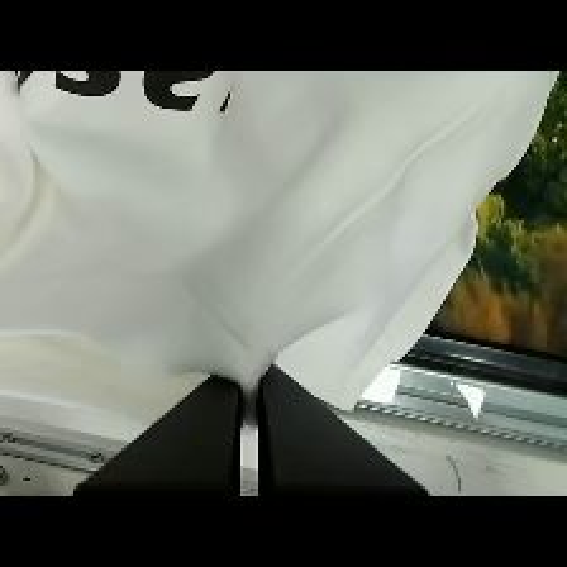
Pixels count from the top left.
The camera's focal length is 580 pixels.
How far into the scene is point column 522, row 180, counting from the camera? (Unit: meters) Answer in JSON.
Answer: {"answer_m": 0.321}
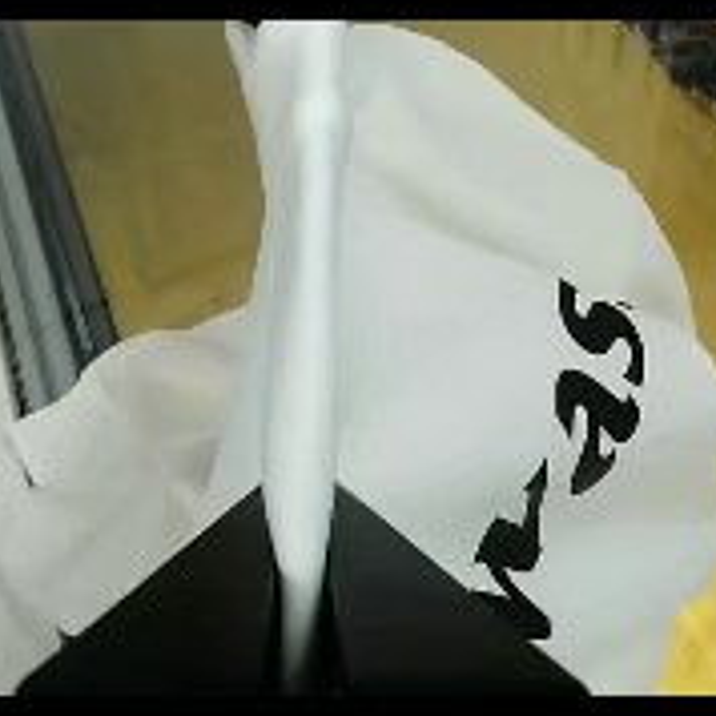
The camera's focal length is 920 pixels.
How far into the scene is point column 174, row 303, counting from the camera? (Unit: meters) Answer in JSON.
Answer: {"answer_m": 0.613}
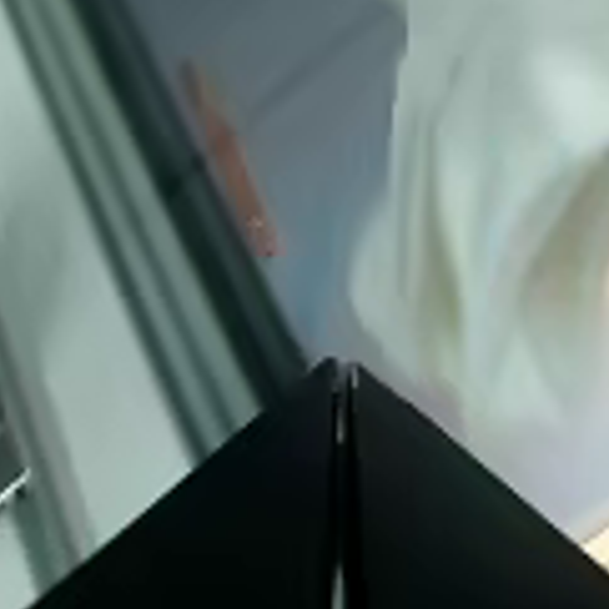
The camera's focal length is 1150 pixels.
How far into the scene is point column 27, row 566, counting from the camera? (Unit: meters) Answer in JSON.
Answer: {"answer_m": 0.636}
